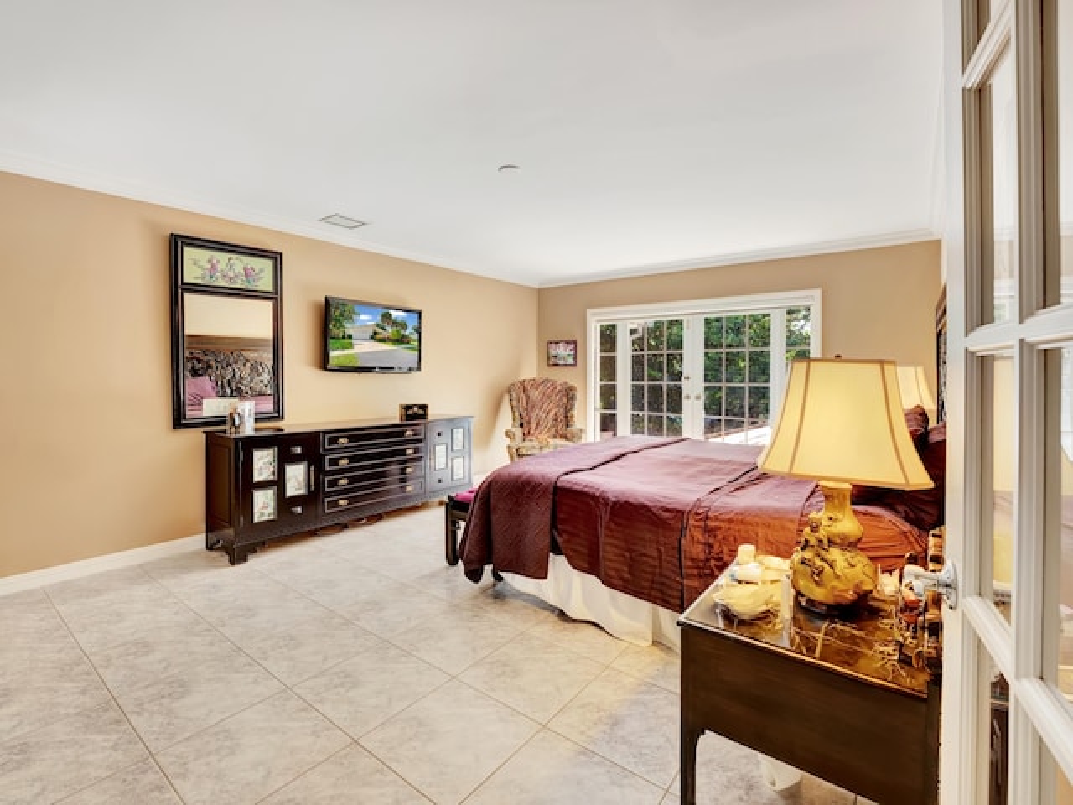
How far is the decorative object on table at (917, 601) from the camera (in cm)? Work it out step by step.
Edge pixels: (936, 529), (926, 673)
Real size ≈ 31.3 cm
Size in the image = sqrt((936 - 926)^2 + (673 - 529)^2) = 144 px
Focal length ≈ 520 px
Distance = focal length * real size / size in the image = 520 * 31.3 / 144 = 113.0 cm
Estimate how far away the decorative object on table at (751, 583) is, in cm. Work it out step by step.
Edge pixels: (768, 555), (737, 620)
Real size ≈ 20.3 cm
Size in the image = sqrt((768 - 737)^2 + (620 - 555)^2) = 72 px
Distance = focal length * real size / size in the image = 520 * 20.3 / 72 = 146.6 cm
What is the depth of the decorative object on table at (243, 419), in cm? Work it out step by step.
Edge pixels: (241, 399), (241, 435)
Real size ≈ 25.4 cm
Size in the image = 435 - 399 = 36 px
Distance = focal length * real size / size in the image = 520 * 25.4 / 36 = 366.9 cm
